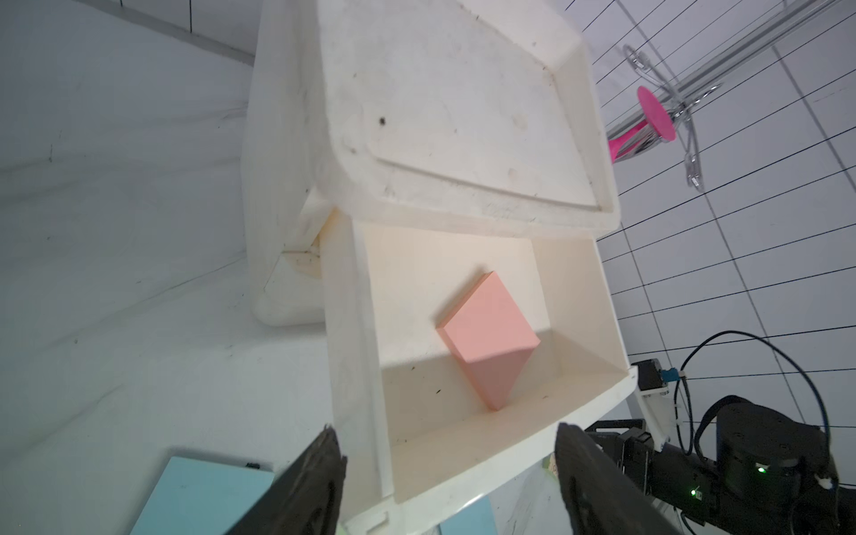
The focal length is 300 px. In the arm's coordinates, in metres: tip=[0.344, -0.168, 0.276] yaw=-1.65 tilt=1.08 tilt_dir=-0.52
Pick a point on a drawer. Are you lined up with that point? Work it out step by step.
Drawer: pixel (429, 480)
Spot straight below the gripper: (384, 435)
Error right in the picture ~ 0.027 m
Error up in the picture ~ -0.017 m
Picture right, in the arm's axes = (cos(yaw), sin(yaw)) = (cos(-1.65), sin(-1.65)) = (-0.079, -0.997)
Picture up, in the arm's axes = (-sin(yaw), cos(yaw)) = (0.997, -0.079)
Move = error right * picture right + error up * picture up = 0.027 * (-0.079, -0.997) + (-0.017) * (0.997, -0.079) = (-0.019, -0.026) m
New position = tip + move = (0.344, -0.168) + (-0.019, -0.026) = (0.325, -0.194) m
Distance to move = sqrt((-0.019)**2 + (-0.026)**2) = 0.032 m
Lined up (within 0.02 m)? 0.032 >= 0.02, so no
